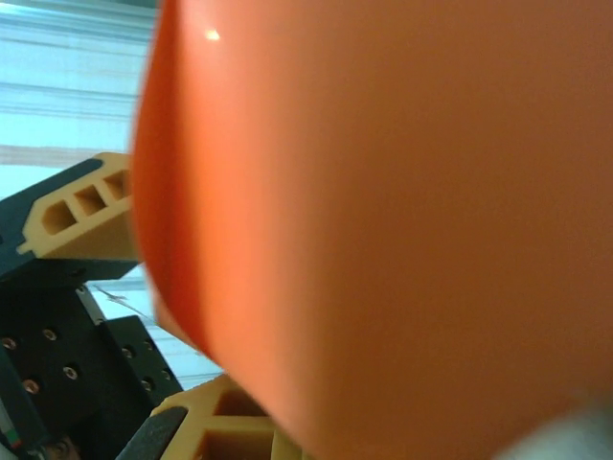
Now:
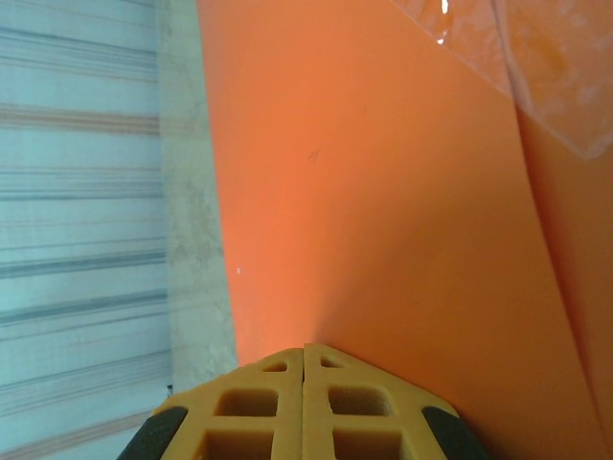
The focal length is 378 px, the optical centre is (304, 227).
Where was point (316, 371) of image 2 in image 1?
moved
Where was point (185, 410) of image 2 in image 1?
on the gripper
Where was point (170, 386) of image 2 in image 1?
hidden
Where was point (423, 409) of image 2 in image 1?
on the gripper
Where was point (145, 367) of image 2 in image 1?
hidden
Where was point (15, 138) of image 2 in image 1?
hidden
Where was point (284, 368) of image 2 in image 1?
on the gripper
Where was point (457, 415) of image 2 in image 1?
on the gripper
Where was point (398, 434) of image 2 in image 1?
on the gripper
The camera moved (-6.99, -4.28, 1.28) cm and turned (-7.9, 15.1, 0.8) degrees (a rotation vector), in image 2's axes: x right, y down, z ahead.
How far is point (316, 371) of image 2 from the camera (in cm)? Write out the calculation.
In image 1: it moved, so can't triangulate
Depth ~ 7.7 cm
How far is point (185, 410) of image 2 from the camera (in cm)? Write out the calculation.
In image 1: it moves with the camera, so can't triangulate
Depth ~ 6.3 cm
